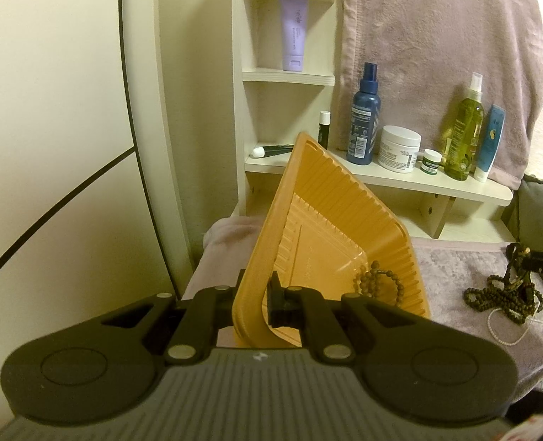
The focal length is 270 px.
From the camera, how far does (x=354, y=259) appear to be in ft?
1.13

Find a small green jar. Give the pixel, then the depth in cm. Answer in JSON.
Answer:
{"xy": [431, 161], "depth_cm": 36.6}

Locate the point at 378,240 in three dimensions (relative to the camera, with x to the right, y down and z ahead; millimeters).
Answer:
(151, 29, 353)

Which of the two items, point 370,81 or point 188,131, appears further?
point 188,131

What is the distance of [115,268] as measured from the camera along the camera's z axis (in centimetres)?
40.9

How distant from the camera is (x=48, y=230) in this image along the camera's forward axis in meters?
0.26

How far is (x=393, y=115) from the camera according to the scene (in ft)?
1.22

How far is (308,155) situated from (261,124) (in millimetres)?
167

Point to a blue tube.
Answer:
[490,139]

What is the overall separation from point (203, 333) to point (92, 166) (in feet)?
1.24

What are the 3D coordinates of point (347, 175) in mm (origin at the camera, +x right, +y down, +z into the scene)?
(91, -54, 308)

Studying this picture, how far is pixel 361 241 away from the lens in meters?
0.36

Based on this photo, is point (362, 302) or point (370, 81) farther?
point (370, 81)

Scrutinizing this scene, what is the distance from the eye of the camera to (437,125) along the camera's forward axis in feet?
1.20

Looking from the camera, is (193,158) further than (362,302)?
Yes

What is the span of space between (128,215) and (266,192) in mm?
254

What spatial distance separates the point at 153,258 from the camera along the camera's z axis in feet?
1.72

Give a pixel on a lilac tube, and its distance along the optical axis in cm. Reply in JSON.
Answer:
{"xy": [294, 33], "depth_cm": 28.2}

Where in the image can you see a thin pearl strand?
[511,344]

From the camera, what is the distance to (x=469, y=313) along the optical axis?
11.12 inches

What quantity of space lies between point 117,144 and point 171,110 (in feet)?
0.37

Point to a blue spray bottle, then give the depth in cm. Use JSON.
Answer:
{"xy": [364, 118], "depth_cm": 34.1}

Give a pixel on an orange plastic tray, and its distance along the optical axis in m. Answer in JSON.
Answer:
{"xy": [323, 214], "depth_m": 0.340}
